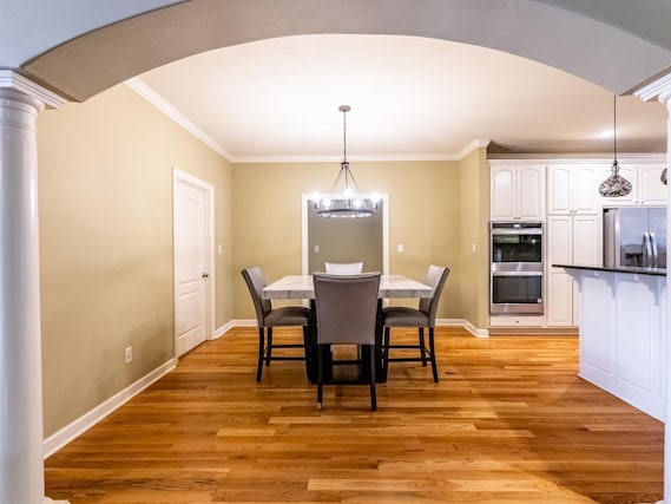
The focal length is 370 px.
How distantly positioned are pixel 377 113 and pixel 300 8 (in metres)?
2.23

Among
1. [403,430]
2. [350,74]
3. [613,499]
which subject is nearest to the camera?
[613,499]

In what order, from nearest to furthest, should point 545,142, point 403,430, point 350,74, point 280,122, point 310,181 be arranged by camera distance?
point 403,430 → point 350,74 → point 280,122 → point 545,142 → point 310,181

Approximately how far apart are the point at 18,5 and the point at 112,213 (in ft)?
4.75

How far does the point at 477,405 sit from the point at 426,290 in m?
0.87

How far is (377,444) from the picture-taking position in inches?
82.6

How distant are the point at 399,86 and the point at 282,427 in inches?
104

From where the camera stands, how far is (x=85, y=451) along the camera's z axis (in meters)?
2.07

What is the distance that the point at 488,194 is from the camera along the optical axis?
461 cm

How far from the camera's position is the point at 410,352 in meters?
3.91

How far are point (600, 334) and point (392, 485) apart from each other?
2.21 meters

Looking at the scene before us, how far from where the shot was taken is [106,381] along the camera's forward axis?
2518 mm

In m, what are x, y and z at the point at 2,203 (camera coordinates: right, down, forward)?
(-1.24, -0.18, 1.41)

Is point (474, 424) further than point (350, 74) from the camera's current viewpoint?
No

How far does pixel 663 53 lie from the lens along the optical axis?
4.37 ft

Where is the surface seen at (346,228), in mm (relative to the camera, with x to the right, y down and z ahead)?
(201, -443, 6963)

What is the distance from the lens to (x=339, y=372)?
10.8 ft

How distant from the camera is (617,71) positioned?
1515mm

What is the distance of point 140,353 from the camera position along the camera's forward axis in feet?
9.66

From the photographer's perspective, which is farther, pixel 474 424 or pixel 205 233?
pixel 205 233

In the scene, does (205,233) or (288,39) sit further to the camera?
(205,233)

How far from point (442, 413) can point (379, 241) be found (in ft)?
15.4

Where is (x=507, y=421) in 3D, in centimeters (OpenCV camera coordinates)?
(110, 108, 236)
